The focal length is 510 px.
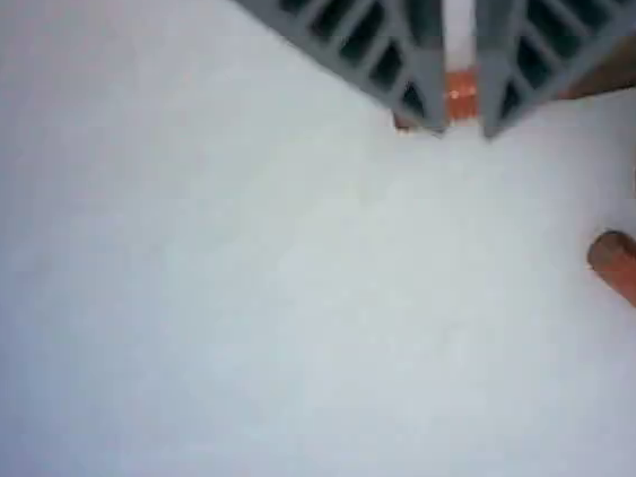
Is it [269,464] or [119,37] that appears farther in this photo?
[119,37]

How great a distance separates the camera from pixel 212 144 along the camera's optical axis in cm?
25.8

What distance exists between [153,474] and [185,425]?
0.020m

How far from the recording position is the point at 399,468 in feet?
0.596

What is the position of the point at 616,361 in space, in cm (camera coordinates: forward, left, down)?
(18.9, -10.8, 4.4)

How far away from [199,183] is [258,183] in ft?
0.098

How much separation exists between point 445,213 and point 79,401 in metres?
0.173

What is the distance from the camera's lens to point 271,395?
0.199 m

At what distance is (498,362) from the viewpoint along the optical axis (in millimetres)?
194

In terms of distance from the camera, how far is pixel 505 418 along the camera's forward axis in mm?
185

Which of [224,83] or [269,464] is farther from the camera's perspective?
[224,83]

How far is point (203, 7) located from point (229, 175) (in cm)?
10.6

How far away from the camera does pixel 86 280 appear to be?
23.2 cm

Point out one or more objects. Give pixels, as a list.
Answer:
- orange bolt (461, 93)

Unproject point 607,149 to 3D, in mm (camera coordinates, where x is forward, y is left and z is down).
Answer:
(229, -127, -39)

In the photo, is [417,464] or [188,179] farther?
[188,179]

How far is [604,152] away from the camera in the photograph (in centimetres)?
22.8

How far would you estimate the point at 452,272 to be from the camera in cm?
21.2
